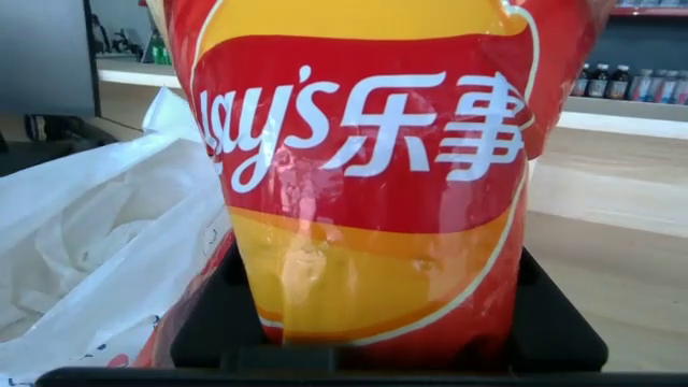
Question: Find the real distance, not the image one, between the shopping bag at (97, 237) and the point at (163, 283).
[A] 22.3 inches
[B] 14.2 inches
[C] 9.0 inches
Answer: [C]

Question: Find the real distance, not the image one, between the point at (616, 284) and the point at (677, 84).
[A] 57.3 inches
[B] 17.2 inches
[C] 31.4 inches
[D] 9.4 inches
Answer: [A]

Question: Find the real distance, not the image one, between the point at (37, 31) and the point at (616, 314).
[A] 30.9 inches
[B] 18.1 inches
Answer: [A]

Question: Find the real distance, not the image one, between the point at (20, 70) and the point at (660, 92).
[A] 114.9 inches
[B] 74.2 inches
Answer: [B]

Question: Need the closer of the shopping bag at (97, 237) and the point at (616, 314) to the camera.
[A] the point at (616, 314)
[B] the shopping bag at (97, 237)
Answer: [A]

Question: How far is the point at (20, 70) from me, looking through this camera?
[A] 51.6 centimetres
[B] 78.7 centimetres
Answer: [A]

